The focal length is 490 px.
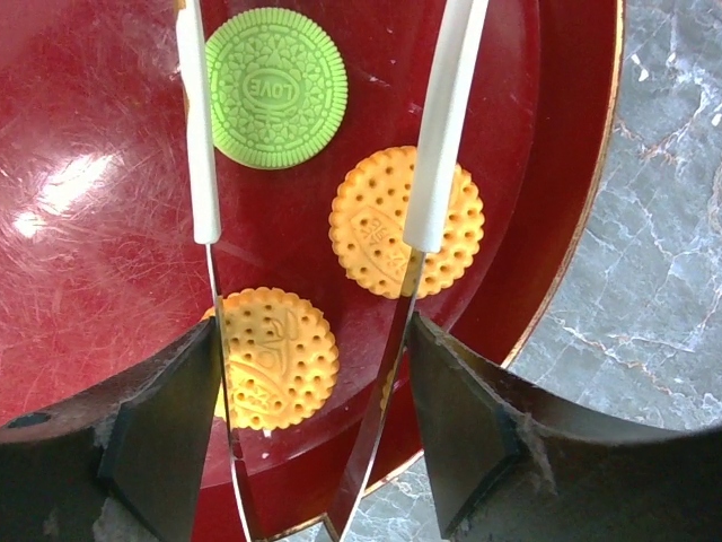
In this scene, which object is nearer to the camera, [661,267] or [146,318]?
[146,318]

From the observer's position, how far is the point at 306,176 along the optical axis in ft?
0.504

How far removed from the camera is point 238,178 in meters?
0.151

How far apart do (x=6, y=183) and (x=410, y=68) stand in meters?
0.129

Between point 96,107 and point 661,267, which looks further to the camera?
point 661,267

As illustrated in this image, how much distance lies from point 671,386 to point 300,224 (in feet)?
0.520

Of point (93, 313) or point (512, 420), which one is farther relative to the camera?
point (93, 313)

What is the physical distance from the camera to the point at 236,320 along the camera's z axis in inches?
5.52

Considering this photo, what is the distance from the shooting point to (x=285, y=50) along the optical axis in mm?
135

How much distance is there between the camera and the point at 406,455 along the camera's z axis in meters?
0.154

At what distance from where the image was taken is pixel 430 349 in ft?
0.404

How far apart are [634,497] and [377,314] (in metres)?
0.120

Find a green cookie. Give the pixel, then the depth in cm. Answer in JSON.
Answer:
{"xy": [278, 86], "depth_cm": 13.8}

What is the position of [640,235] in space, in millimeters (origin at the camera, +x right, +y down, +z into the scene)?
(99, -13, 182)

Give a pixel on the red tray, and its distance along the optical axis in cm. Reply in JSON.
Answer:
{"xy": [14, 226], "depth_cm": 14.4}

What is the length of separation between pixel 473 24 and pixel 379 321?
9.4 cm

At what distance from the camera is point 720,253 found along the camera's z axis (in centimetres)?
18.8

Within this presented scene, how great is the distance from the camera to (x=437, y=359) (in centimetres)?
11.6

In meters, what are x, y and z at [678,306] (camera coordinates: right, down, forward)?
(0.118, 0.013, 0.191)
